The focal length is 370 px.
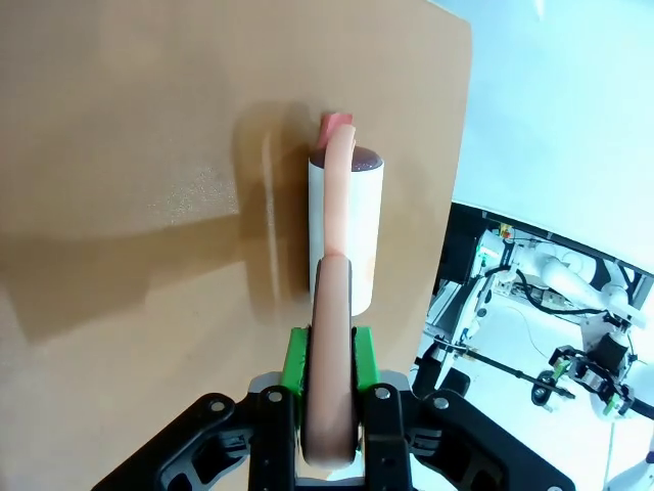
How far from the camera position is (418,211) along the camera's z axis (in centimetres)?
39.2

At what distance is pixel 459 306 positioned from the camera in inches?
63.13

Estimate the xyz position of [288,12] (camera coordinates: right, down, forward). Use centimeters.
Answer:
(-1.8, -11.4, 15.2)

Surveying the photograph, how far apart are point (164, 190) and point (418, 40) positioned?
246mm

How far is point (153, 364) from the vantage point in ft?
0.510

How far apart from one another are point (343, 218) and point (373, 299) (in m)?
0.197

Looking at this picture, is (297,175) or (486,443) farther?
(297,175)

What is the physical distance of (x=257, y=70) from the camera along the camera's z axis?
0.497ft

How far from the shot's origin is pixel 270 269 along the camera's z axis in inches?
8.21

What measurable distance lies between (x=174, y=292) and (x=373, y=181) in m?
0.119

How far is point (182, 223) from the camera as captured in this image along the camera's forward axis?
0.485 ft

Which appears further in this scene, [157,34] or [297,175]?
[297,175]

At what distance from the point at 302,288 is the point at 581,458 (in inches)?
109.14

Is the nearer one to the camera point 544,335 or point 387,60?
point 387,60

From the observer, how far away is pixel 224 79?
139mm

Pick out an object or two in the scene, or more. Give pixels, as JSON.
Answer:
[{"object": "lint roller", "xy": [353, 230]}]

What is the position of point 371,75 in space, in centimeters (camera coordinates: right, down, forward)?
(3.1, -11.8, 22.9)

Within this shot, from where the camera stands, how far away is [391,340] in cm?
46.5
